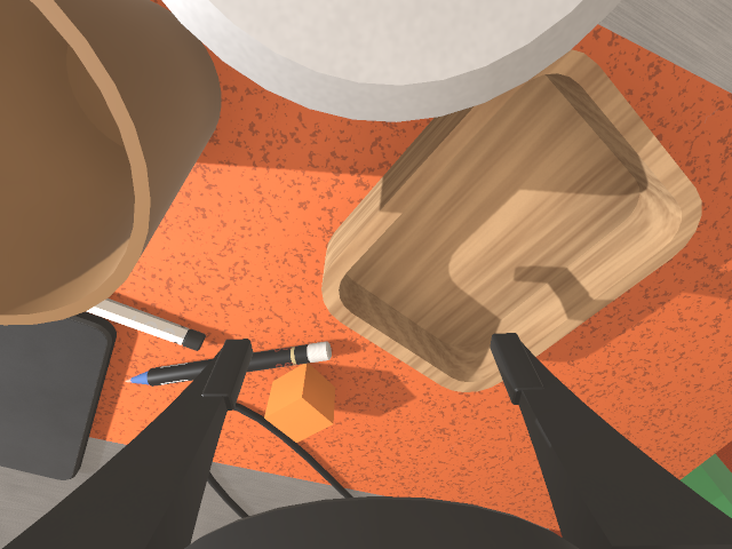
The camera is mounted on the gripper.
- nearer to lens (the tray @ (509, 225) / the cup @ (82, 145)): the cup
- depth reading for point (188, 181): 17.8 centimetres
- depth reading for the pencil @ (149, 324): 20.8 centimetres
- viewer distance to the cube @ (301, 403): 21.5 centimetres
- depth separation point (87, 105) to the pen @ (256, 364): 6.5 centimetres
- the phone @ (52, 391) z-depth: 23.2 centimetres
